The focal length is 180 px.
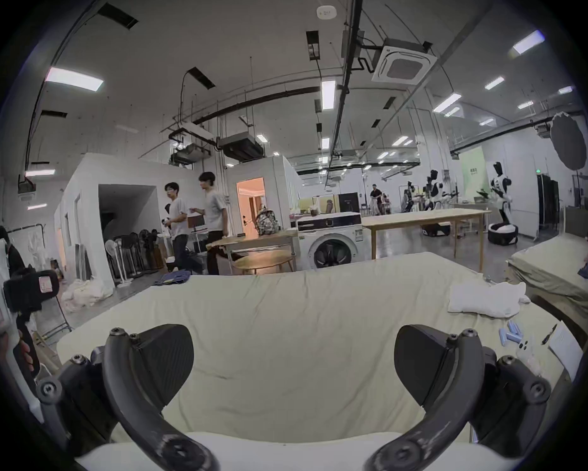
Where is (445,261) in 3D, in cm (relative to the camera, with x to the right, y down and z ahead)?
(87.8, 14.7, 79.5)

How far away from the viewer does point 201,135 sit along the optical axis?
3996 mm

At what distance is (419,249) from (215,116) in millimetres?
5552

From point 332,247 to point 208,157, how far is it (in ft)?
20.322

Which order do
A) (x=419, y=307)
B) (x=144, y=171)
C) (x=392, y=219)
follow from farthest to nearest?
(x=144, y=171) > (x=392, y=219) > (x=419, y=307)

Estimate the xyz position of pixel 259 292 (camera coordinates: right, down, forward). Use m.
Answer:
(-0.176, 0.291, 0.873)

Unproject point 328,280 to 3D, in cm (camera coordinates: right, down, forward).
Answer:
(18.4, 23.4, 91.4)

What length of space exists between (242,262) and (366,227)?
1.427 metres

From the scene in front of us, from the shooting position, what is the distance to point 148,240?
380.0cm

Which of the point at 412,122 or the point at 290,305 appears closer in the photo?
the point at 290,305

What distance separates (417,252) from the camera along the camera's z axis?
9.248ft

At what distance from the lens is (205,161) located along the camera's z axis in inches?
233.66

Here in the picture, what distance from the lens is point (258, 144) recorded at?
233.01 inches

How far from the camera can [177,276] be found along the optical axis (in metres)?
1.133

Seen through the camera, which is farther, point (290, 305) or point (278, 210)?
point (278, 210)

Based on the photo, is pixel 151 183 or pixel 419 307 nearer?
pixel 419 307

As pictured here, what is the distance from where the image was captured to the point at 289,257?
2.003 metres

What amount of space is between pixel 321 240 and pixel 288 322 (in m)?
1.084

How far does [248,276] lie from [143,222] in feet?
18.035

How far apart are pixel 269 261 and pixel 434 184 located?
4.044m

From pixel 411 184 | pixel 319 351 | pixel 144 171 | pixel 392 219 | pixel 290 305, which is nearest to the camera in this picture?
pixel 319 351

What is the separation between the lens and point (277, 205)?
21.789 feet

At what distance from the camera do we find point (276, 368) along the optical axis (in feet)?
1.275
